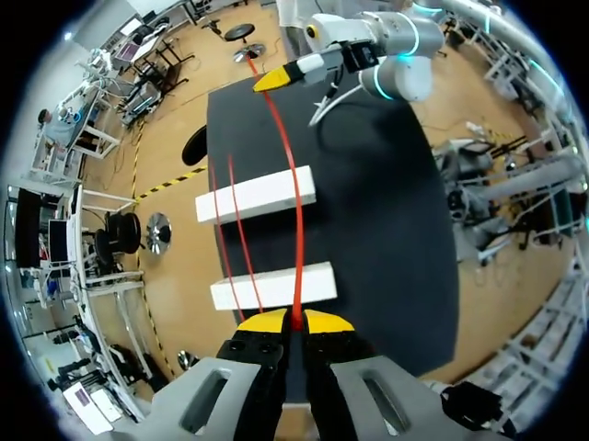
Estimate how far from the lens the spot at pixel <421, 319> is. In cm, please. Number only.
44.7
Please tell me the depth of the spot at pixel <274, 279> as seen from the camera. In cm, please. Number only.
39.0
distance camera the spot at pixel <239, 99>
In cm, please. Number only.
55.2
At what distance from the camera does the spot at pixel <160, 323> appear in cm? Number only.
139.5
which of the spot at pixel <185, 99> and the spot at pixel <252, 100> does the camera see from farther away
spot at pixel <185, 99>
